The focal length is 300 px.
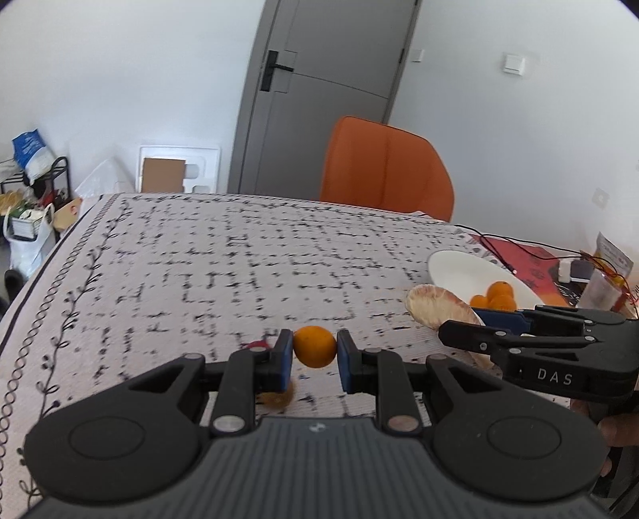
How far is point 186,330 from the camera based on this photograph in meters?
0.213

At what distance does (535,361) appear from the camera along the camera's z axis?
0.120m

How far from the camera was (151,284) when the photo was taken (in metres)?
0.246

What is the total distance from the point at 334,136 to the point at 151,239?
1.818ft

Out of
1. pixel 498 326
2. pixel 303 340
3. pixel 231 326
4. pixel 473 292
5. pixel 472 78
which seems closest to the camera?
pixel 303 340

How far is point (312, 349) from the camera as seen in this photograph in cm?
13.8

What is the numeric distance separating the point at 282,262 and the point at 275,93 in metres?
1.420

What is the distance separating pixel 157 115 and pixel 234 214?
1335mm

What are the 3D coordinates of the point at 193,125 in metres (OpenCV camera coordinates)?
(-0.661, -0.752, 1.358)

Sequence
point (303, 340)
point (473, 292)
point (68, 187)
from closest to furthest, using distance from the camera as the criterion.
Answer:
point (303, 340) < point (473, 292) < point (68, 187)

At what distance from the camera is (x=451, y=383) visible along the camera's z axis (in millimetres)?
74

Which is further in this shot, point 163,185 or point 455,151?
point 163,185

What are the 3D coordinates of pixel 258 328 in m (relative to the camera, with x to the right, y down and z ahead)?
(-0.048, 0.050, 0.236)

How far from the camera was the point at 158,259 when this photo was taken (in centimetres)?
28.0

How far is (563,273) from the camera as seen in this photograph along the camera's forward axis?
544mm

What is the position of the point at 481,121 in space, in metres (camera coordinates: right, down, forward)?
(0.700, -0.620, 1.019)

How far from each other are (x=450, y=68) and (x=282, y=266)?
1.453 meters

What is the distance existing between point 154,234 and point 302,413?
0.266m

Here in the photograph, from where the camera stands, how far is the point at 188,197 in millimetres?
419

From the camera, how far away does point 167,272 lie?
267mm

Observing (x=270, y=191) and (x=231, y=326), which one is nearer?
(x=231, y=326)

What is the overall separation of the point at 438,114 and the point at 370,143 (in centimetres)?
79.6

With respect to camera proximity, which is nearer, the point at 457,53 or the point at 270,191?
the point at 457,53
